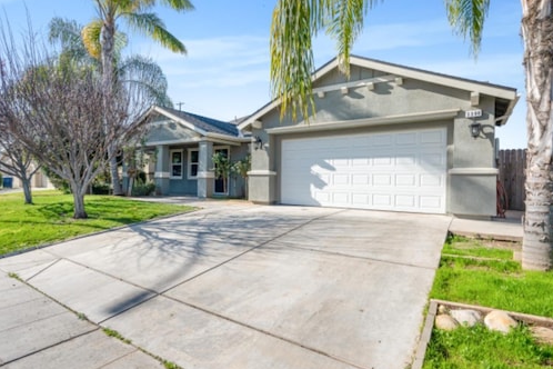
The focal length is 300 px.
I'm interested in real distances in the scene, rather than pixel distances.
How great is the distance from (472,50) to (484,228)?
12.4 feet

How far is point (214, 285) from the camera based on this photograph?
416cm

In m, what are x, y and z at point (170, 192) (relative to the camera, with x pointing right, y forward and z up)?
(-5.86, 17.39, -0.47)

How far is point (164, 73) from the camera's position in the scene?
1909cm

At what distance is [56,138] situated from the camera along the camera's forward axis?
8509 millimetres

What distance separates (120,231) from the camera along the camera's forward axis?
25.0 ft

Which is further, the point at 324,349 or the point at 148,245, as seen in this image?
the point at 148,245

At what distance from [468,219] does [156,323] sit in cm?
750

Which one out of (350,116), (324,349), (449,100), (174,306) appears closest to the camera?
(324,349)

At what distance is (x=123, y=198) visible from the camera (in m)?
14.5

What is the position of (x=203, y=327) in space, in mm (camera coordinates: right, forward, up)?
(-732, 3159, -1465)

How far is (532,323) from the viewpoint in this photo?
2.71 meters

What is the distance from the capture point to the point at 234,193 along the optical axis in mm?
15244

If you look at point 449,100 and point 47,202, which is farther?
point 47,202

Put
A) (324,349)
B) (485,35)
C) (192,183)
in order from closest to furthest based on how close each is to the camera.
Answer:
1. (324,349)
2. (485,35)
3. (192,183)

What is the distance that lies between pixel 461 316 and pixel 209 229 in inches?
222

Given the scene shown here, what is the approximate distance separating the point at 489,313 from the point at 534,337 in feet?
1.34

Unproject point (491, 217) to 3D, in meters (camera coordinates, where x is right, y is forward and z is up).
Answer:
(5.60, 7.36, -0.85)

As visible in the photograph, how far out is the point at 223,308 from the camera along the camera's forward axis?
3519 millimetres

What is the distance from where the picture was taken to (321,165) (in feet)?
34.1

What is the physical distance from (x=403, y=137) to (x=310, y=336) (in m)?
7.44

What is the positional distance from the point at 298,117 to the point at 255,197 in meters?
3.42
